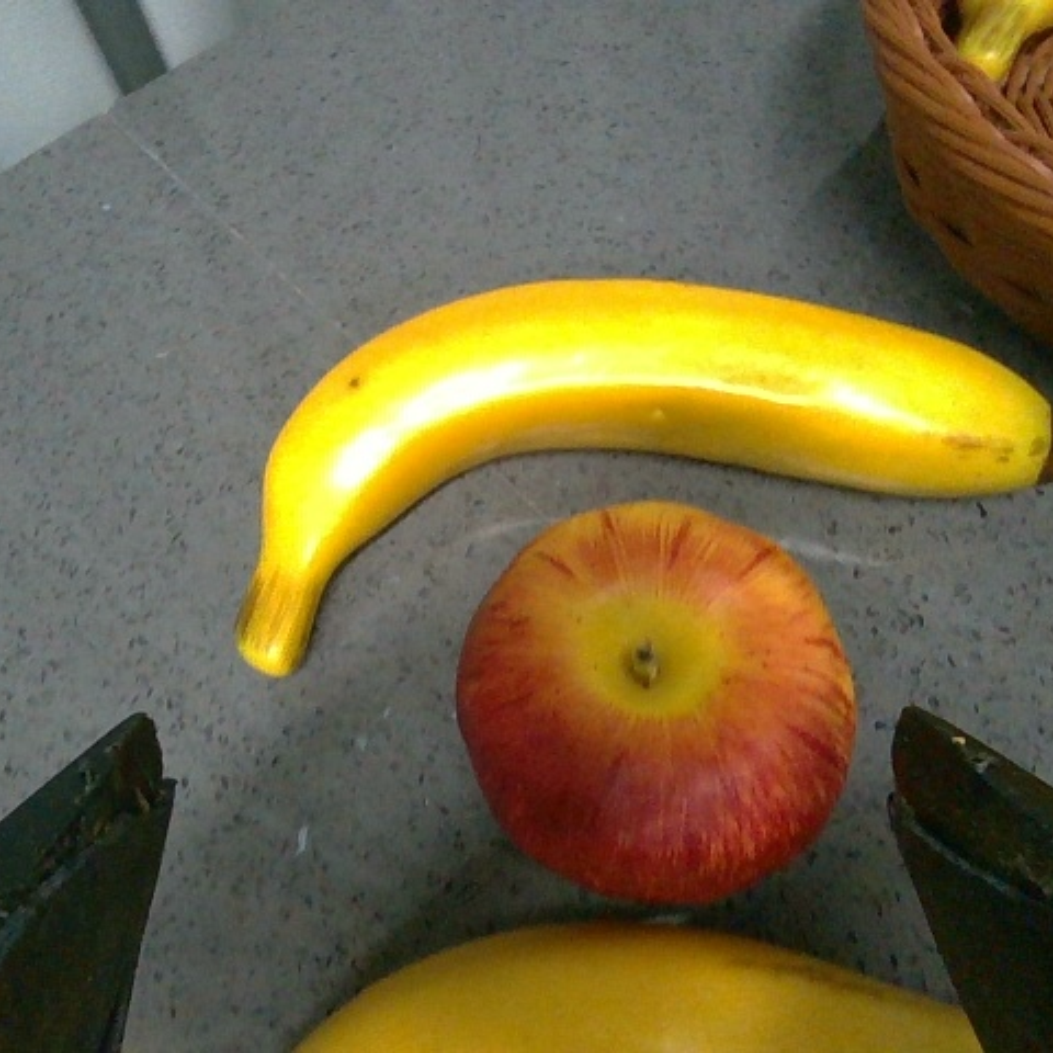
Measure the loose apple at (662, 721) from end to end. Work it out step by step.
Physical span: about 6.5 cm
Edges: (585, 515), (727, 893)
Apparent span = sqrt((727 - 585)^2 + (893 - 515)^2) = 404 px
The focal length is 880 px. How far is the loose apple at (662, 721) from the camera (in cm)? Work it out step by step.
Depth = focal length * physical span / apparent span = 880 * 6.5 / 404 = 14.2 cm
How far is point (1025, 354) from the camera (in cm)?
22.9
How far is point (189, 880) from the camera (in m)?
0.194
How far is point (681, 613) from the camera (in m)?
0.142
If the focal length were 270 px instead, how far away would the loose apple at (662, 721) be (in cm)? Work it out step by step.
Depth = focal length * physical span / apparent span = 270 * 6.5 / 404 = 4.3 cm
